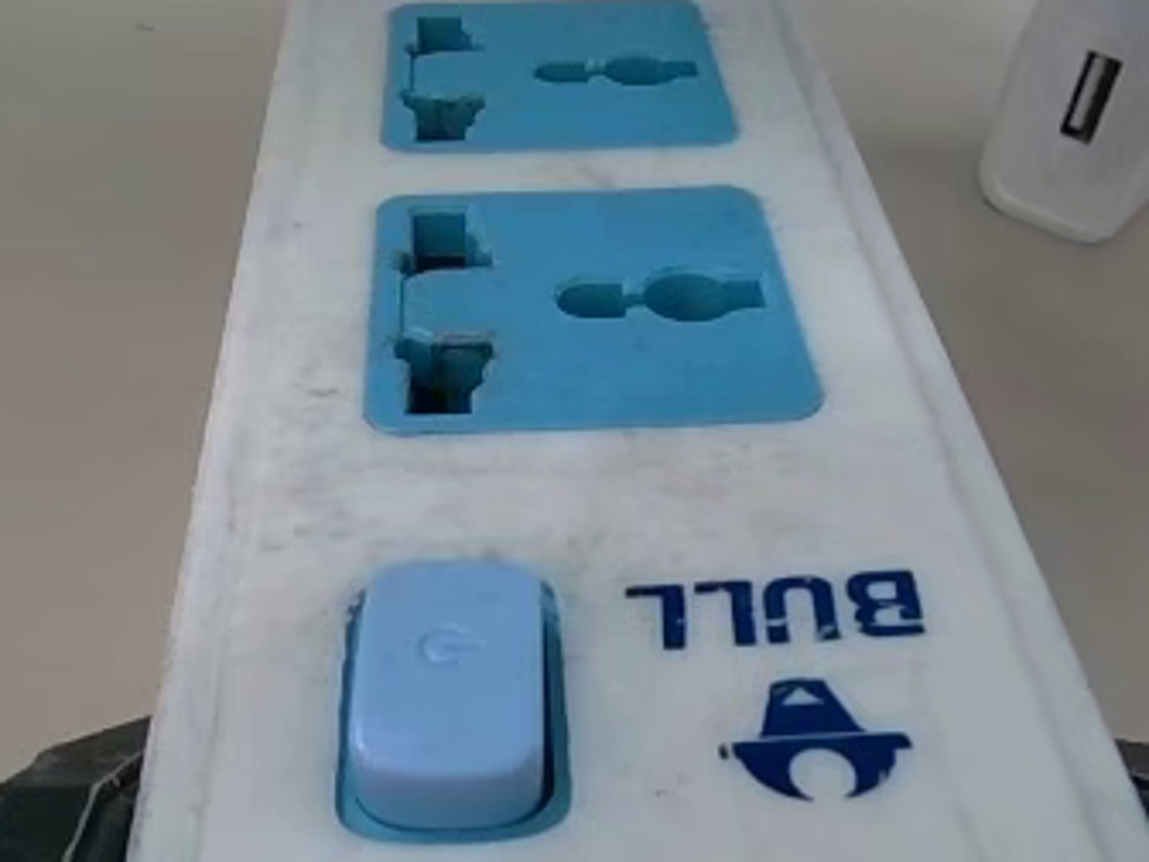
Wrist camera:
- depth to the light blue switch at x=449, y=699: 70 mm.
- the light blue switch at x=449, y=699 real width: 11 mm.
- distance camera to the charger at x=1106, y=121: 174 mm.
